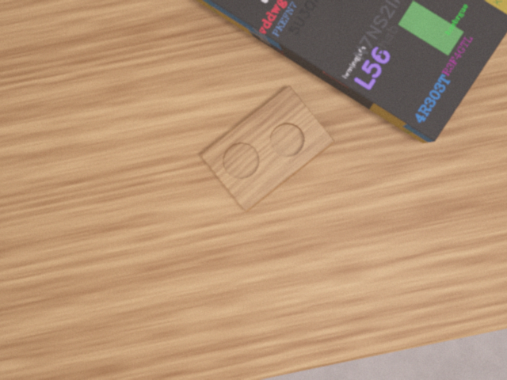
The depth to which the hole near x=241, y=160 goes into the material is 4 millimetres.
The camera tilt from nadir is 6 deg.
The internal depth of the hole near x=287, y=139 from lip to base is 5 millimetres.
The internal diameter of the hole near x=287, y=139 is 18 millimetres.
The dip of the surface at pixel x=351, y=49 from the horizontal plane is 9 deg.
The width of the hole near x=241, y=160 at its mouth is 20 millimetres.
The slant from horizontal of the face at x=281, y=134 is 0 deg.
